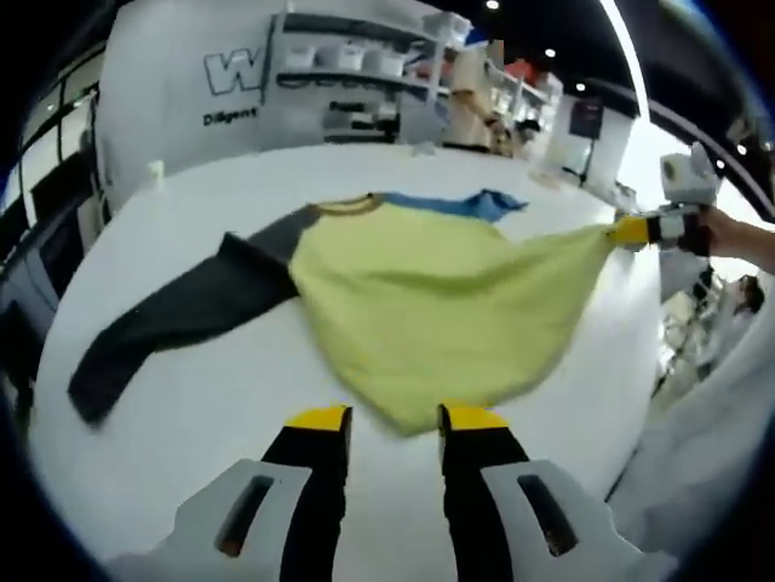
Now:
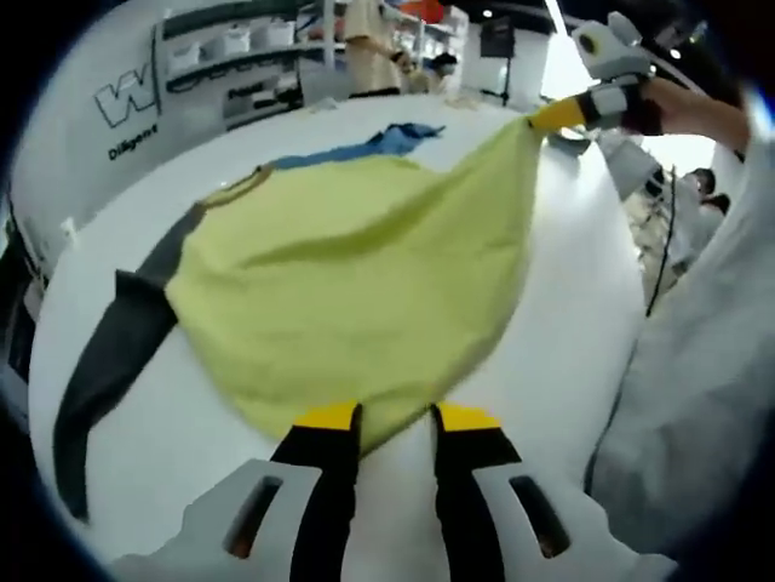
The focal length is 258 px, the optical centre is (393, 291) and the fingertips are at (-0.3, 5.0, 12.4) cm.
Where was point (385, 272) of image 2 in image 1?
[472, 317]
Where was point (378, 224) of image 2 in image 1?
[470, 278]
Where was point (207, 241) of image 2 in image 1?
[324, 243]
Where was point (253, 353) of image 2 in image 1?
[363, 343]
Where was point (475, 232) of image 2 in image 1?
[539, 306]
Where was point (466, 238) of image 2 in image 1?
[532, 309]
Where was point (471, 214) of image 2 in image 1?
[543, 291]
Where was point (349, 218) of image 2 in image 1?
[449, 268]
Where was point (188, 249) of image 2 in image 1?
[305, 242]
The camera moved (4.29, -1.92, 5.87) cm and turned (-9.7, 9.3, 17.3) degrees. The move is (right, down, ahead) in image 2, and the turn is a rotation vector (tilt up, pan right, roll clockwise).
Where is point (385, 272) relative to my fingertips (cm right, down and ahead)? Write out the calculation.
In image 1: (472, 317)
Lens distortion: too large to triangulate
Depth ≈ 19.4 cm
Right of the camera = (x − centre x) × depth / focal length = (385 − 393) × 19.4 / 258 = -0.6 cm
Down from the camera = (y − centre y) × depth / focal length = (272 − 291) × 19.4 / 258 = -1.4 cm
Offset = (right, down, depth) − fingertips = (-0.6, -1.4, 19.4) − (-0.3, 5.0, 12.4) = (-0.3, -6.4, 7.0) cm
Would the fingertips close on that exact spot? no
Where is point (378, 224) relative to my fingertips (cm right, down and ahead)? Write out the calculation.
In image 1: (470, 278)
Lens distortion: too large to triangulate
Depth ≈ 20.8 cm
Right of the camera = (x − centre x) × depth / focal length = (378 − 393) × 20.8 / 258 = -1.2 cm
Down from the camera = (y − centre y) × depth / focal length = (224 − 291) × 20.8 / 258 = -5.4 cm
Offset = (right, down, depth) − fingertips = (-1.2, -5.4, 20.8) − (-0.3, 5.0, 12.4) = (-0.9, -10.4, 8.4) cm
Would the fingertips close on that exact spot? no
